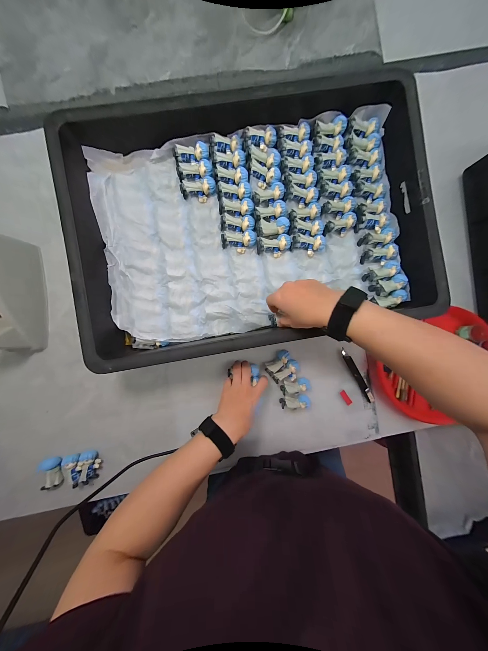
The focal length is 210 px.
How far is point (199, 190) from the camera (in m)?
0.362
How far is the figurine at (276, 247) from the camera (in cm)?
38.0
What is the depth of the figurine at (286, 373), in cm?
43.9
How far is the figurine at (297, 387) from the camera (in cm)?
43.7
